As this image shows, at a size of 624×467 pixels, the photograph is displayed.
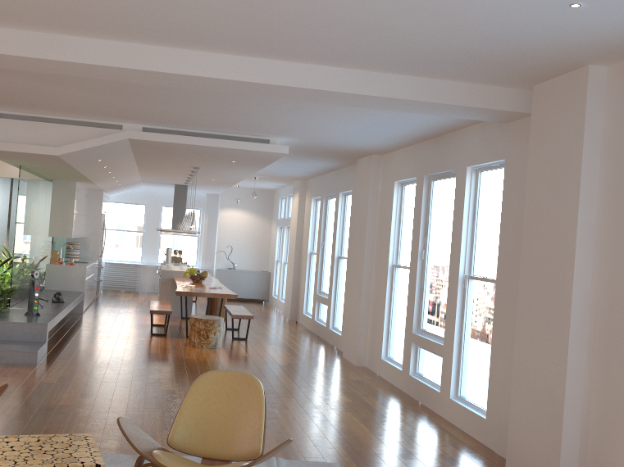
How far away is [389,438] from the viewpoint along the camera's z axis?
5.90m

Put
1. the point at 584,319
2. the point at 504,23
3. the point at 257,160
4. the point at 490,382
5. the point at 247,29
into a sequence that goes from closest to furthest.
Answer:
the point at 504,23
the point at 247,29
the point at 584,319
the point at 490,382
the point at 257,160

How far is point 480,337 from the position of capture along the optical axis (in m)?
6.36

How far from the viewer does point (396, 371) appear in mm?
8161

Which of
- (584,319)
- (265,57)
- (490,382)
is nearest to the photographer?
(584,319)

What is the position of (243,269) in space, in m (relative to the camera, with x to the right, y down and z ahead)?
(-1.66, 0.87, 17.63)

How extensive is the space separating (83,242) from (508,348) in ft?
36.5

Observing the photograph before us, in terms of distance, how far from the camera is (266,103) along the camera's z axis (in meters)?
6.29

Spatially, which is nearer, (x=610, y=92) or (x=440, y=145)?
(x=610, y=92)

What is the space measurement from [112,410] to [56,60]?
2933 mm

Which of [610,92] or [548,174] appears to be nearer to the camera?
[610,92]

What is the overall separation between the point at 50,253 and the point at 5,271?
251cm

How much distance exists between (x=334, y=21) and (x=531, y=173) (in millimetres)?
2017

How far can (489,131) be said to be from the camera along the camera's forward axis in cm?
631

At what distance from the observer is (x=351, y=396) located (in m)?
7.39

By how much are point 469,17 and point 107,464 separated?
11.5 ft

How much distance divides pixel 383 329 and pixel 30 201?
5487 millimetres

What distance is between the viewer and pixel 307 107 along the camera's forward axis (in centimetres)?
635

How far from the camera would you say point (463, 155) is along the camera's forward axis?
681cm

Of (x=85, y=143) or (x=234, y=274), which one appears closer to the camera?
(x=85, y=143)

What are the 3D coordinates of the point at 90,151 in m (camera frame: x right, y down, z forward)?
(-2.51, -0.94, 8.17)

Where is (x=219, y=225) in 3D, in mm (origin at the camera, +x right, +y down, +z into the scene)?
(-2243, -188, 17512)

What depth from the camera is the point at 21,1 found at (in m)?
4.12
